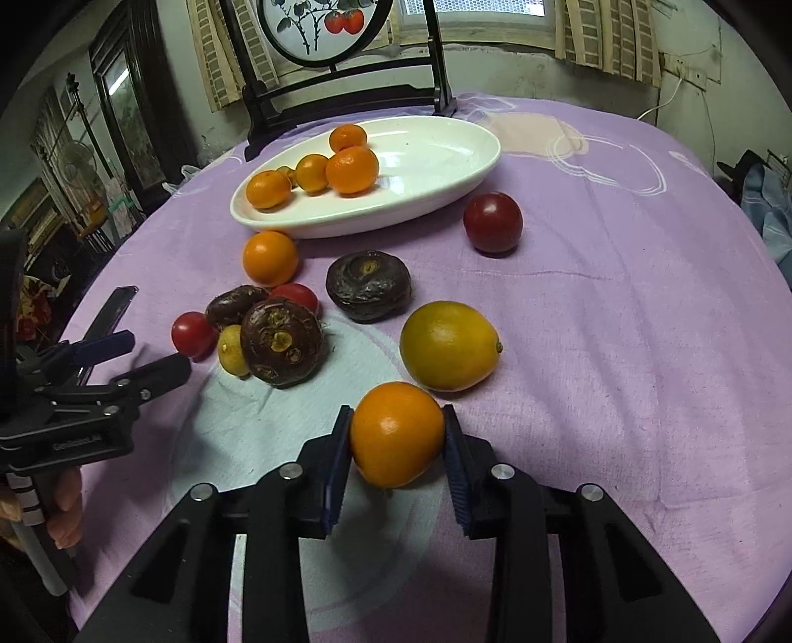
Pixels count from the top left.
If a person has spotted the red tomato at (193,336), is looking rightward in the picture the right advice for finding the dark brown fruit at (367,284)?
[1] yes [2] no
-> 1
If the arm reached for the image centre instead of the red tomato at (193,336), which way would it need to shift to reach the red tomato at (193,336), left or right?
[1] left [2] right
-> 1
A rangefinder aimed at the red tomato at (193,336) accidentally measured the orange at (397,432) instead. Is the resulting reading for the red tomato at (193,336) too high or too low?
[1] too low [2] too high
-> 1
